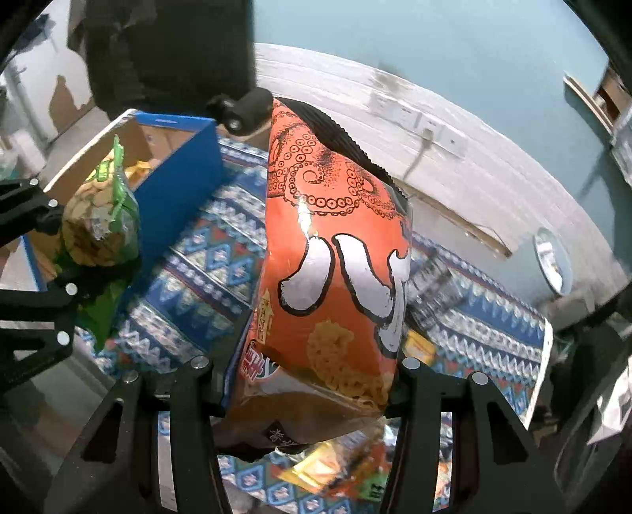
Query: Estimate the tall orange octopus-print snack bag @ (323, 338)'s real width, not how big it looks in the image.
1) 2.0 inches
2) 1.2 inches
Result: 1) 2.0 inches
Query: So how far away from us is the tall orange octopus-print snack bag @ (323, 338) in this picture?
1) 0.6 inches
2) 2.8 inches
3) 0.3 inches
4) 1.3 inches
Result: 2) 2.8 inches
